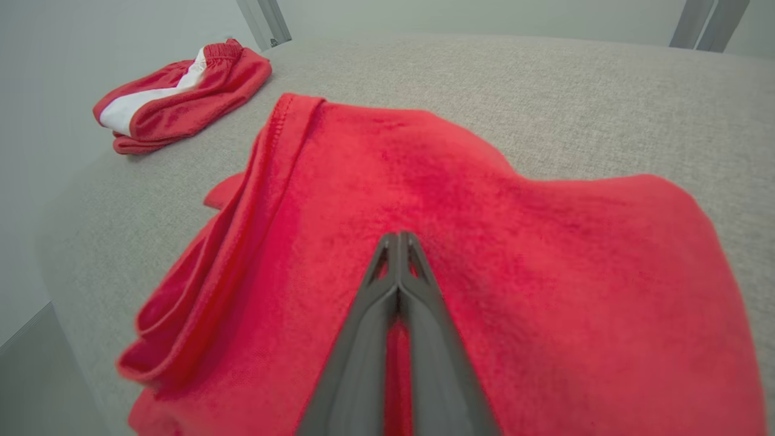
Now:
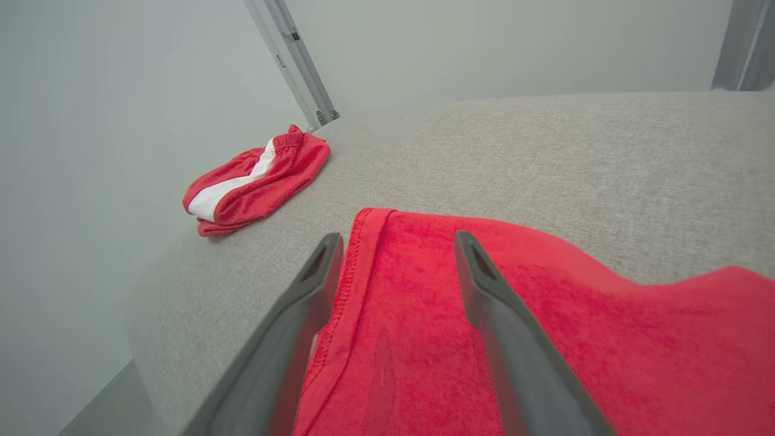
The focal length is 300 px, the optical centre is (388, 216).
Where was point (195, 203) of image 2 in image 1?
[108, 112]
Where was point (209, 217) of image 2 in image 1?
[125, 130]
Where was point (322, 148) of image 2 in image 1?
[262, 65]
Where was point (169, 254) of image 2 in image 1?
[83, 174]
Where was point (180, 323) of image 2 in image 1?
[89, 243]
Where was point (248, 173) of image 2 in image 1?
[174, 85]
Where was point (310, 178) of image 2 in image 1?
[245, 96]
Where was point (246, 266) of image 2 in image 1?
[165, 185]
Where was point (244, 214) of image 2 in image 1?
[166, 130]
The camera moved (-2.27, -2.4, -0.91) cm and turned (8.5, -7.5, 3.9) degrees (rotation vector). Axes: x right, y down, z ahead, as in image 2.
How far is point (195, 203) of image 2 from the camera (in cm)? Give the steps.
Same point in image 1: (108, 112)
Lens distortion: too large to triangulate
Depth by eye ≈ 33.7 cm
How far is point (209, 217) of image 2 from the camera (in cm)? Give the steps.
Same point in image 1: (125, 130)
Lens distortion: too large to triangulate
Depth by eye ≈ 33.8 cm
